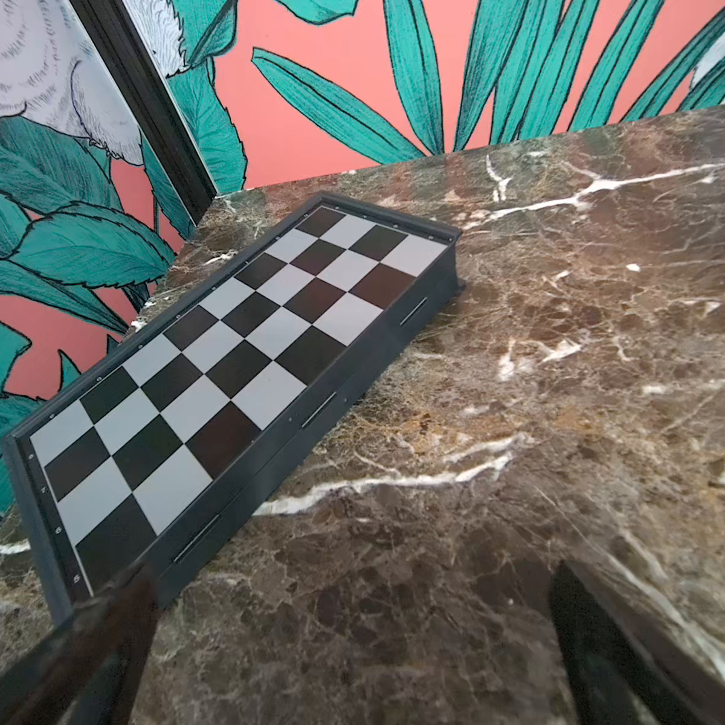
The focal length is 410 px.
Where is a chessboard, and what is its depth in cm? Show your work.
Location: (162, 426)
Edge pixels: (44, 537), (435, 224)
Apparent span = sqrt((435 - 44)**2 + (537 - 224)**2) = 501 px
True span ~ 24.4 cm
Distance = focal length * true span / apparent span = 410 * 24.4 / 501 = 20.0 cm
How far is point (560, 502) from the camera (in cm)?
16.5
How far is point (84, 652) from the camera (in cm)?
7.1
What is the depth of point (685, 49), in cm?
33.2
